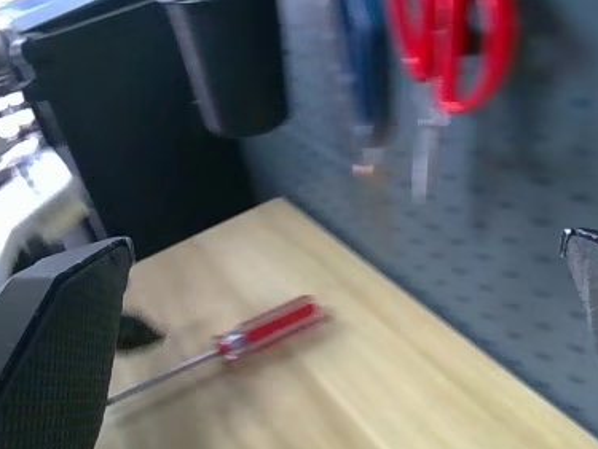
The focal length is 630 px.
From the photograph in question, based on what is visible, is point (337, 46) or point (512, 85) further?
point (337, 46)

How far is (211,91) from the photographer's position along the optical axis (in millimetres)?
417

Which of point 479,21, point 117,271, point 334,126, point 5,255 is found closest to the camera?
point 117,271

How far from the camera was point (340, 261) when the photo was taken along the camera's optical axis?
56.1 centimetres

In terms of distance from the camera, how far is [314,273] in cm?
55.6

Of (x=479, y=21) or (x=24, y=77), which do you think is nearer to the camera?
(x=479, y=21)

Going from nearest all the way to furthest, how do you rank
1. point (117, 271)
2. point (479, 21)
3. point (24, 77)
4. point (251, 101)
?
point (117, 271) → point (479, 21) → point (251, 101) → point (24, 77)

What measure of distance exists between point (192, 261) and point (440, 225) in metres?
0.287

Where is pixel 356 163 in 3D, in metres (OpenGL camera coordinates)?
(0.045, 0.049, -0.499)

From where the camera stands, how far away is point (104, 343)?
91 mm

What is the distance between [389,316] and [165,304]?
20.8 centimetres

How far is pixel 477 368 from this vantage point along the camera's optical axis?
0.423 metres

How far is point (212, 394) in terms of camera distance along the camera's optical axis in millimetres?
459

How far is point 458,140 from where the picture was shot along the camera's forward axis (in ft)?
1.177

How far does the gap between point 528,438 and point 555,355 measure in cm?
5.1

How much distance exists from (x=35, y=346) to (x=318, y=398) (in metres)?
0.380

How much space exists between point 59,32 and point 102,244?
2.366 ft

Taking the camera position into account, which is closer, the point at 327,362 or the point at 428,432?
the point at 428,432

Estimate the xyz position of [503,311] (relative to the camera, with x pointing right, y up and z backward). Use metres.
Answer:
(0.128, -0.054, -0.397)

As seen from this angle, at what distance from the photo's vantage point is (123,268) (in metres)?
0.102

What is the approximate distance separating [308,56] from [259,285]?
0.203 meters

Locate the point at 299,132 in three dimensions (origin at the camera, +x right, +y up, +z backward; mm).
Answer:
(0, 86, -587)

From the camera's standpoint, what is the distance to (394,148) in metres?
0.430
